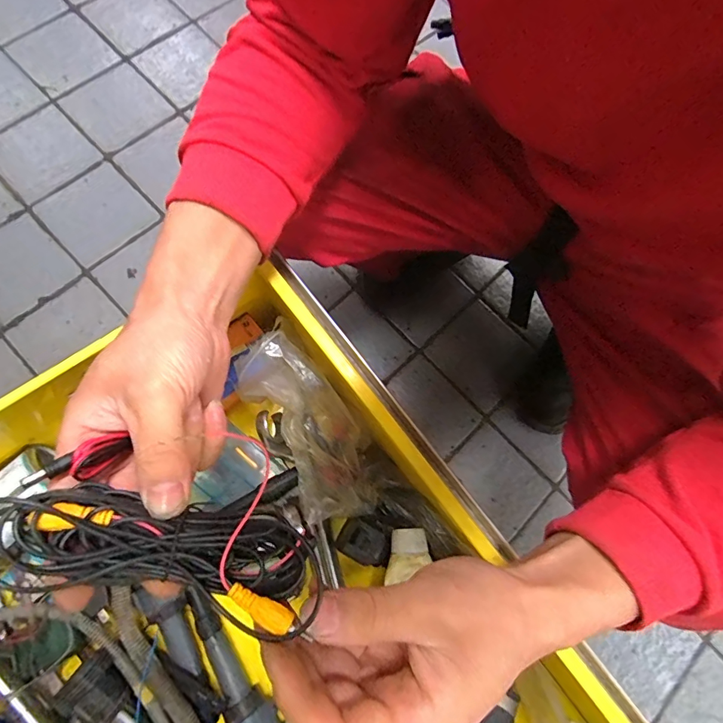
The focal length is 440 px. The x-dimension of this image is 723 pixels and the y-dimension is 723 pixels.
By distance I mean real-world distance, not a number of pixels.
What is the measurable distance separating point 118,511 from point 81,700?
0.27m

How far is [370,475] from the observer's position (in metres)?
0.44

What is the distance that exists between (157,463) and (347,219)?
303 millimetres

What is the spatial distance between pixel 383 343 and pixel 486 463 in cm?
26.3

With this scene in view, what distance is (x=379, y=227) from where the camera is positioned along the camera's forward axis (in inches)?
18.25

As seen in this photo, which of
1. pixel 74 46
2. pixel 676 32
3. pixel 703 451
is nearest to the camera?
pixel 676 32

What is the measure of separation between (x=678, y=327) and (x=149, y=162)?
84.9 centimetres

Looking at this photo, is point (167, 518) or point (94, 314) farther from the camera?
point (94, 314)

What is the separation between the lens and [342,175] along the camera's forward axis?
40.1 centimetres

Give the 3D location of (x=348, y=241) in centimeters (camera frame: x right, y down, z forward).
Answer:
(-1.3, -12.6, 46.4)

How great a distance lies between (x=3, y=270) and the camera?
2.396 feet

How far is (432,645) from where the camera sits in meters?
0.20

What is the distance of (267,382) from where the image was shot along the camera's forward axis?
0.40 m

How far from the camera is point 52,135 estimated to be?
80.1cm

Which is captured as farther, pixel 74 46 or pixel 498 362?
pixel 74 46

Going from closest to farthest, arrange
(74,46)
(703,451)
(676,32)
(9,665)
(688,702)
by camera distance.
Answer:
(676,32) < (703,451) < (9,665) < (688,702) < (74,46)

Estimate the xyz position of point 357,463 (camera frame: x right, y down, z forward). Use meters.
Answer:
(-0.005, 0.103, 0.444)

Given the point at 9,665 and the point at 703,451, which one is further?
the point at 9,665

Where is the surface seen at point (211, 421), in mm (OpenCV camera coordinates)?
(-91, 37, 269)

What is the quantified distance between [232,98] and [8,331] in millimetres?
615

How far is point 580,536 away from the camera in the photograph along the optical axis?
0.901 ft

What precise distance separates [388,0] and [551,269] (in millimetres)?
309

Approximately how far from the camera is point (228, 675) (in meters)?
0.40
